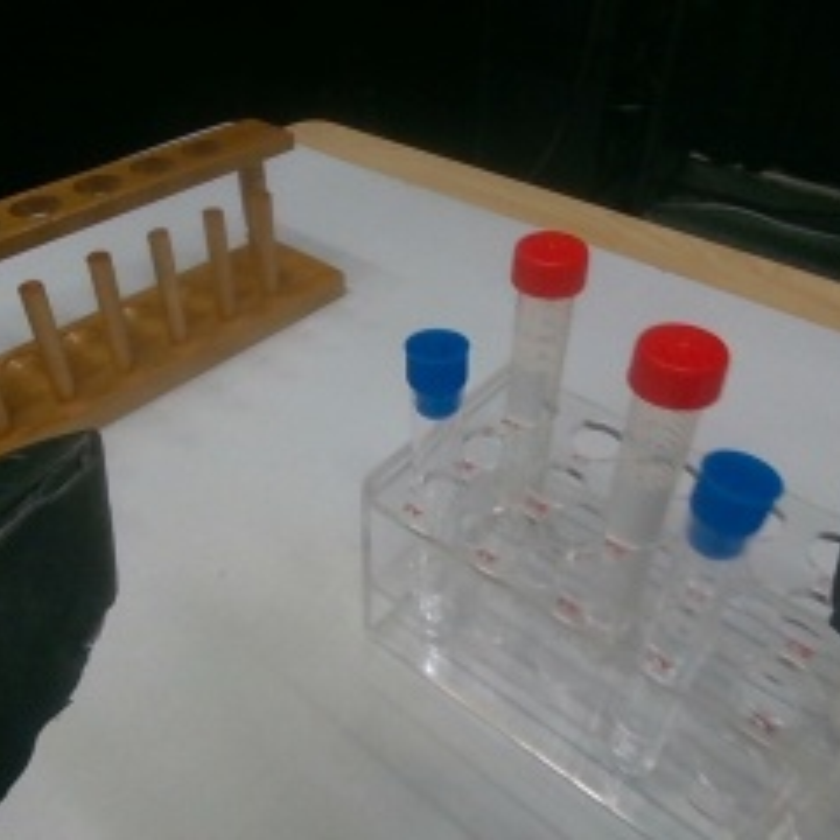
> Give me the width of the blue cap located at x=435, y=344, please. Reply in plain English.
To fit around the blue cap located at x=435, y=344, the fingers should spread 15 mm.
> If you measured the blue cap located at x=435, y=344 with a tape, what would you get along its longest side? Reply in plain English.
Based on the photo, the length of the blue cap located at x=435, y=344 is estimated at 22 mm.
